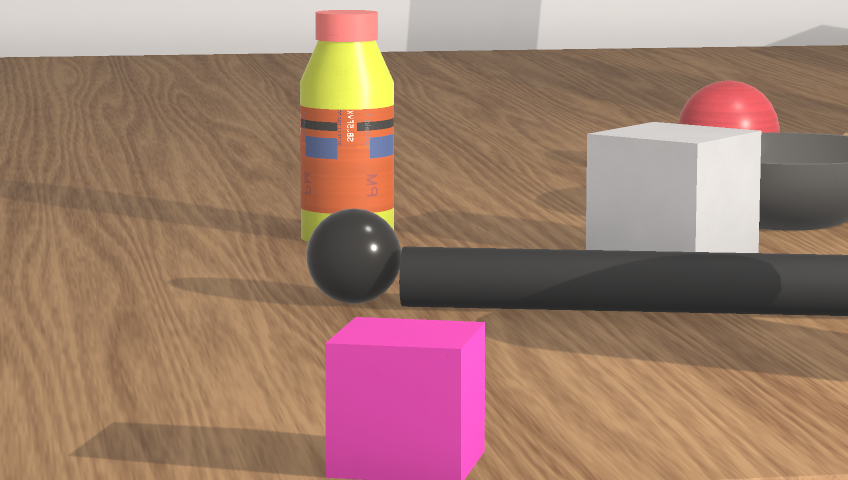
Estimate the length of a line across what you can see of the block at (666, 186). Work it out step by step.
Actual span ≈ 8.1 cm
Edges: (587, 185), (759, 188)
Apparent span = √((759 − 587)² + (188 − 185)²) = 172 px
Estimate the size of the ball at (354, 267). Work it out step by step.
Actual span ≈ 3.9 cm
Edges: (354, 209), (354, 303)
Apparent span = 303 − 209 = 94 px
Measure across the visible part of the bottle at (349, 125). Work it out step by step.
Actual span ≈ 4.4 cm
Edges: (300, 125), (393, 125)
Apparent span = 393 − 300 = 93 px
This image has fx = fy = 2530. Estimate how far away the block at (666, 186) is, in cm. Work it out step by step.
Depth = focal length × actual span / apparent span = 2530 × 8.1 / 172 = 119.1 cm
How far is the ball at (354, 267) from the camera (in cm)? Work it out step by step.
Depth = focal length × actual span / apparent span = 2530 × 3.9 / 94 = 105.0 cm
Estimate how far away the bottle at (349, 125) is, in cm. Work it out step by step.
Depth = focal length × actual span / apparent span = 2530 × 4.4 / 93 = 119.7 cm
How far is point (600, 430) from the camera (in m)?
0.84
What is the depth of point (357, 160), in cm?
120.2
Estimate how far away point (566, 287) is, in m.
1.03
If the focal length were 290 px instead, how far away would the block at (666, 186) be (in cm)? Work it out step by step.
Depth = focal length × actual span / apparent span = 290 × 8.1 / 172 = 13.7 cm
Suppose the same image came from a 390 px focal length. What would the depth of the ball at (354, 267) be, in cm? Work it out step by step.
Depth = focal length × actual span / apparent span = 390 × 3.9 / 94 = 16.2 cm
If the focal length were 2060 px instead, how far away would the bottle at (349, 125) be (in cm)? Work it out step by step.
Depth = focal length × actual span / apparent span = 2060 × 4.4 / 93 = 97.5 cm
